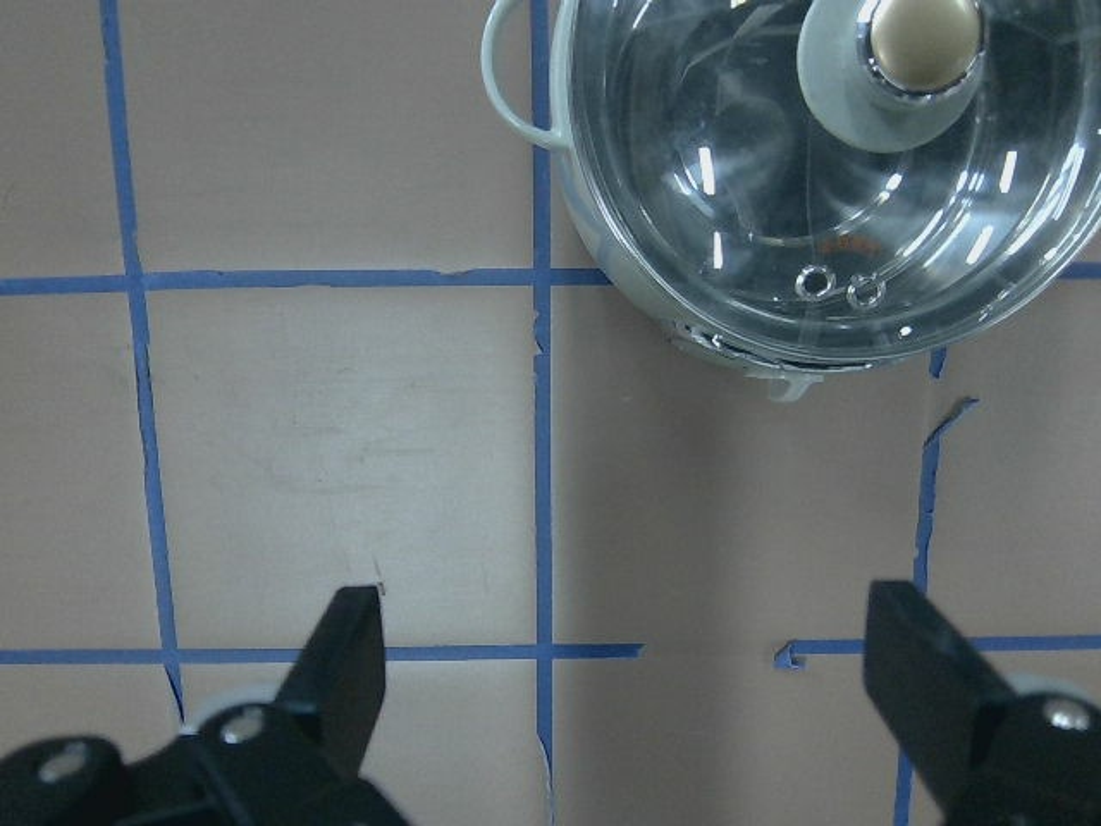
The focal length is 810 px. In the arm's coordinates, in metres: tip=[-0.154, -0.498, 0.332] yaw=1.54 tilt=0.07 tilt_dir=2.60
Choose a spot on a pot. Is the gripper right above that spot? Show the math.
Pot: at (828, 188)
Going straight down, the gripper lands at: (578, 396)
Offset right in the image ≈ 0.126 m
Offset up in the image ≈ 0.113 m
Image right, in the arm's axes = (cos(yaw), sin(yaw)) = (cos(1.54), sin(1.54)) = (0.031, 1.000)
Image up, in the arm's axes = (-sin(yaw), cos(yaw)) = (-1.000, 0.031)
Move = offset right * image right + offset up * image up = 0.126 * (0.031, 1.000) + 0.113 * (-1.000, 0.031) = (-0.109, 0.130) m
Goal = tip + move = (-0.154, -0.498) + (-0.109, 0.130) = (-0.263, -0.368) m
Length of the move = sqrt((-0.109)^2 + 0.130^2) = 0.170 m
Lined up (within 0.02 m)? 0.170 >= 0.02, so no
